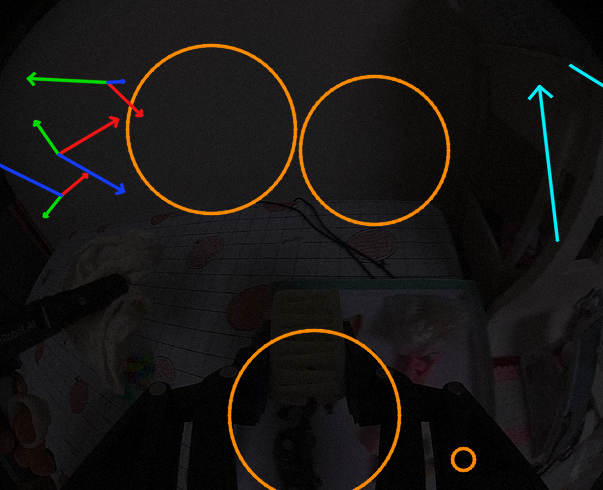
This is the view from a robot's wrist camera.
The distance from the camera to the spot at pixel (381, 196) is 453 millimeters.
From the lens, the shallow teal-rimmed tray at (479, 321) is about 189 millimeters away.
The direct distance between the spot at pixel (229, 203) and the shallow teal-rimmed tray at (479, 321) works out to 520 millimeters.
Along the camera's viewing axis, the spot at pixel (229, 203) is 533 millimeters out.
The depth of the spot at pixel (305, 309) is 107 millimeters.
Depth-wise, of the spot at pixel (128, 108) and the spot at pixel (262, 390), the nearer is the spot at pixel (262, 390).
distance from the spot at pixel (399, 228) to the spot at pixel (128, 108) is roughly 602 millimeters
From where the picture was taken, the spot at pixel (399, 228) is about 334 millimeters away.
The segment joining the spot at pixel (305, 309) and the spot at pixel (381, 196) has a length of 400 millimeters.
